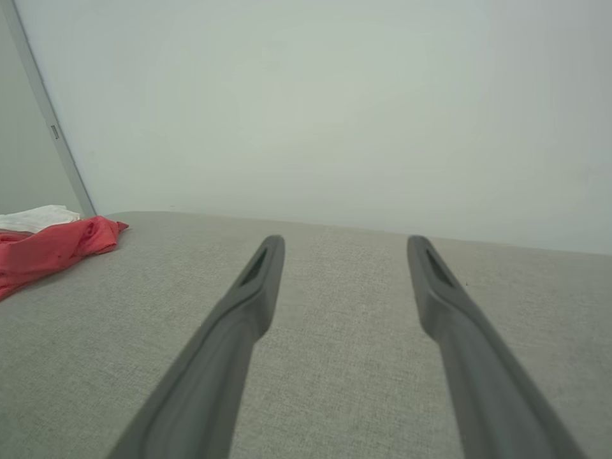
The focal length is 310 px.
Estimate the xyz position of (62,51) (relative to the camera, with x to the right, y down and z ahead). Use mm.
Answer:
(-610, -445, 815)

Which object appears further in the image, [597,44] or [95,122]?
[95,122]

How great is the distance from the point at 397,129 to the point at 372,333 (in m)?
0.398

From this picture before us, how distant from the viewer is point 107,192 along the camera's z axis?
97.9 cm

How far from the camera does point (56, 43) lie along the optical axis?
2.665 feet

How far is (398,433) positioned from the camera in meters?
0.194

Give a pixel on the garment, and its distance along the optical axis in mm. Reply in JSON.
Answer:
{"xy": [31, 252], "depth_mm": 401}

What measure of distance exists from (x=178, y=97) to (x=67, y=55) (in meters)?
0.354

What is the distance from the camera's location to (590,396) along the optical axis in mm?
191

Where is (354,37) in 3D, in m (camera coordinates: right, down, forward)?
(0.082, -0.325, 0.511)

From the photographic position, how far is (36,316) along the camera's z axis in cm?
36.0

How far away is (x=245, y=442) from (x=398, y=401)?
0.106 m

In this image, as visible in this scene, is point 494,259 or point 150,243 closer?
point 494,259

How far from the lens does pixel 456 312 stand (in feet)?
0.237

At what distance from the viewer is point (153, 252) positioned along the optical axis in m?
0.462

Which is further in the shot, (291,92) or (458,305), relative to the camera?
(291,92)

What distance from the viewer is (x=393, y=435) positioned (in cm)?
19.4

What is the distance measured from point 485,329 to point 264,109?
645 mm
